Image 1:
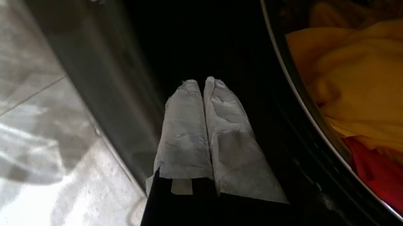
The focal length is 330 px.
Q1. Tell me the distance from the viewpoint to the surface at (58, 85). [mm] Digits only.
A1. 615

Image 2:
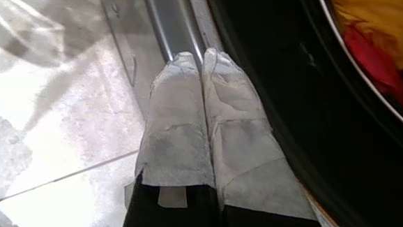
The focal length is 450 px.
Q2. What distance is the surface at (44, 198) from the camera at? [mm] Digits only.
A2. 664

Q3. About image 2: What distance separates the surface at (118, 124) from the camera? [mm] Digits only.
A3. 712

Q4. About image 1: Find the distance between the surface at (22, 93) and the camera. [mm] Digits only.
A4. 599

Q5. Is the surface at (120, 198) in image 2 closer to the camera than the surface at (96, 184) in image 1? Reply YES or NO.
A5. NO

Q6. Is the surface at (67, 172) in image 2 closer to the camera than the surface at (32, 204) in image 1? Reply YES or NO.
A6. NO

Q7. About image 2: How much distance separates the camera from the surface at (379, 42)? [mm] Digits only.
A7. 389

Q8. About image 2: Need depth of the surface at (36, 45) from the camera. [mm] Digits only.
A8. 721

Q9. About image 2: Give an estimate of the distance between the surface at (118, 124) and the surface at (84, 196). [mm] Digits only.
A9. 121

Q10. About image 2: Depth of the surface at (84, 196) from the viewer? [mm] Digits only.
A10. 675

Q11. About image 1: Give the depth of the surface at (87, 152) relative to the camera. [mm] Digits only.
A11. 591

